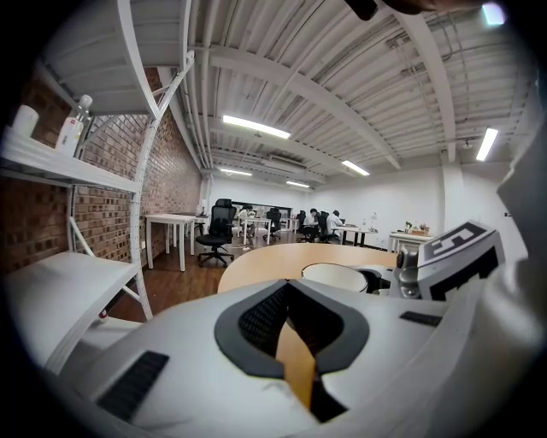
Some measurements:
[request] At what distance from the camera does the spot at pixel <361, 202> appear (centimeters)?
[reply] 387.5 centimeters
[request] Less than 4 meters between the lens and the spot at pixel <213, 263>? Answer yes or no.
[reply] Yes
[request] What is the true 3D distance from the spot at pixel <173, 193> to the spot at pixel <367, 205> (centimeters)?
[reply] 516.7 centimeters
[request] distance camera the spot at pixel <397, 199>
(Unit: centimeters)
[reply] 297.0 centimeters
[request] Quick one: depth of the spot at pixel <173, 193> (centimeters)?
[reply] 206.3 centimeters
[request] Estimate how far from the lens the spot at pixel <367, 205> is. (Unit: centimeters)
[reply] 373.0 centimeters
